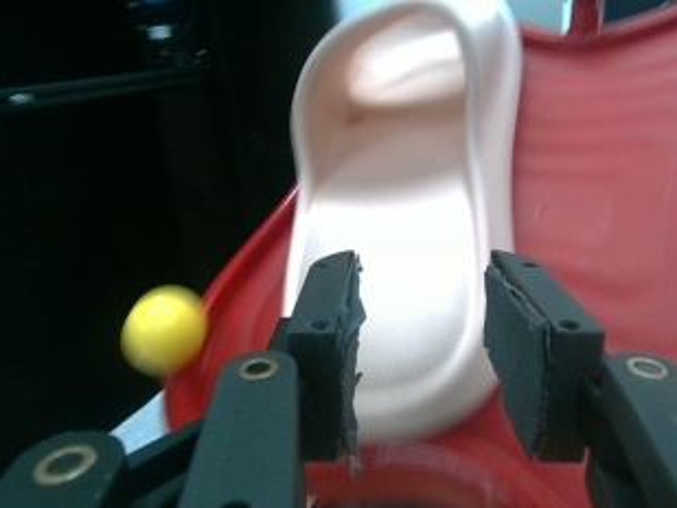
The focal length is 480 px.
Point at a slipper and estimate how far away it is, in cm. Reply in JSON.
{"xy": [408, 88], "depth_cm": 25.5}
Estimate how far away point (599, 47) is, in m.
0.25
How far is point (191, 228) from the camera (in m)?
1.24
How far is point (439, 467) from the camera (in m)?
0.15
